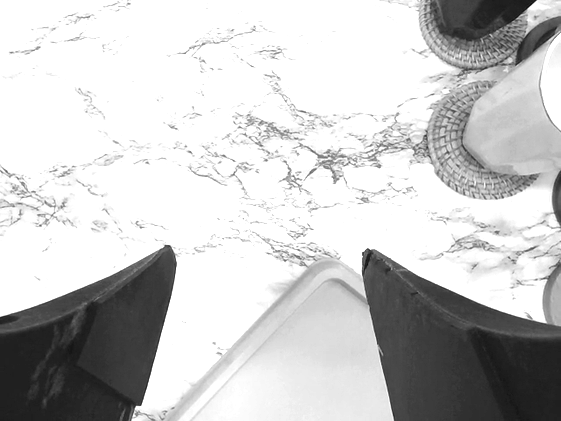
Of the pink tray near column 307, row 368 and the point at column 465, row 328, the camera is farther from the pink tray near column 307, row 368.
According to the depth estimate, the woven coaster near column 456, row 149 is 30 centimeters from the camera.
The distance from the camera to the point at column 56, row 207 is 31 centimeters.
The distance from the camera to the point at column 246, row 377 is 29 centimeters.
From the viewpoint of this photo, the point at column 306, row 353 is 29 centimeters away.
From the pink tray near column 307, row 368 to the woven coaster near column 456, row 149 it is 23 centimeters.
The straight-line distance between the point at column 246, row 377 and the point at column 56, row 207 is 23 centimeters.
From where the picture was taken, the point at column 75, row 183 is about 32 centimeters away.
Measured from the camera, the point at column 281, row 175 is 31 centimeters away.
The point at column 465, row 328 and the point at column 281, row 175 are 25 centimeters apart.
